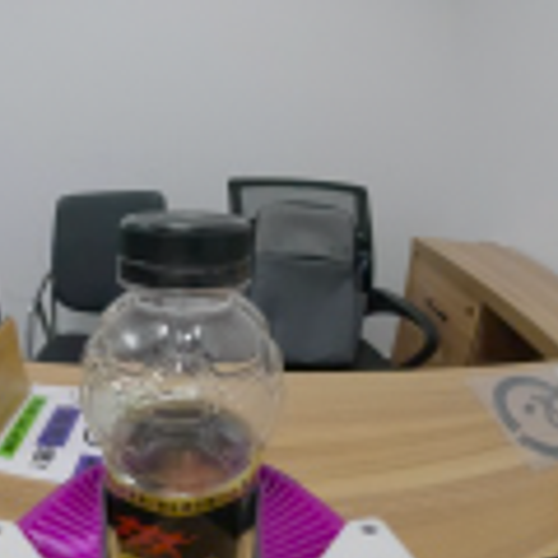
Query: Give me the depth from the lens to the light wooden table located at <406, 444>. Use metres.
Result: approximately 0.37m
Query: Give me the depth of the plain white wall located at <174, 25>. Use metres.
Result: approximately 1.26m
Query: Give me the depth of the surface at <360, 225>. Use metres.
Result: approximately 1.19m
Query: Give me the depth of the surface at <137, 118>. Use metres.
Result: approximately 1.35m
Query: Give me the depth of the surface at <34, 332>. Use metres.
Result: approximately 1.42m
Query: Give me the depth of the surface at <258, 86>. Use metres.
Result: approximately 1.39m
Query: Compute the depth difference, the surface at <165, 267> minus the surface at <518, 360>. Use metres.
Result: approximately -0.87m
